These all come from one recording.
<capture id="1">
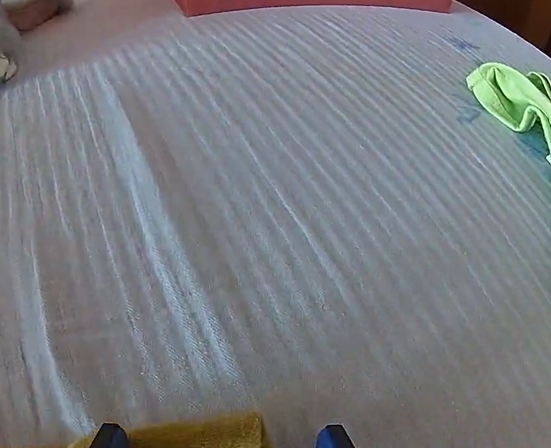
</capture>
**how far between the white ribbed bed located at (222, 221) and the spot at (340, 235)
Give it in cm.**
5.0

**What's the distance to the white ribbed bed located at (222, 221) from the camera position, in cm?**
17.4

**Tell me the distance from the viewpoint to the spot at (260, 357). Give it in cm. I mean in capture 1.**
13.7

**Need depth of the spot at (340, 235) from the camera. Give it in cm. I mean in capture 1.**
17.3

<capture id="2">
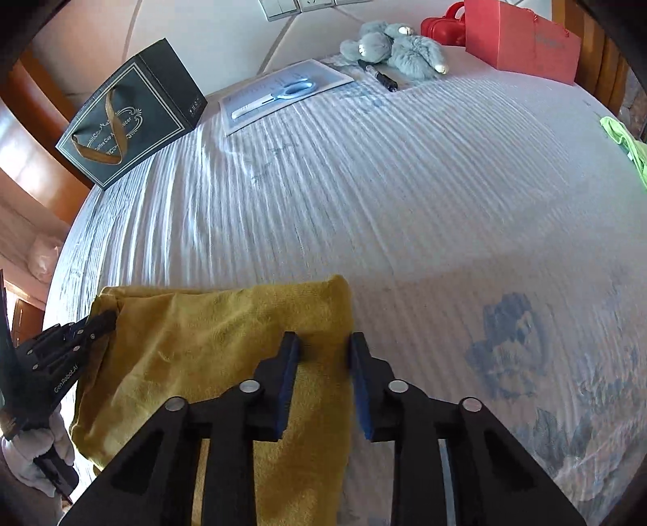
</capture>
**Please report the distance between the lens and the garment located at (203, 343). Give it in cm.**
14.2

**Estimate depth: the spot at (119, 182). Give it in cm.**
35.1

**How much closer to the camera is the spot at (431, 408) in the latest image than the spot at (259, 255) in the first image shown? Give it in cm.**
9.8

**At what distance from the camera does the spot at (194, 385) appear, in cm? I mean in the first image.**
12.9

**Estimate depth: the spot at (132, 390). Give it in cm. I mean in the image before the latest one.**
12.6

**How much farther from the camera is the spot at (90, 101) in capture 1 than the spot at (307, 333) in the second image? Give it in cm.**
10.8

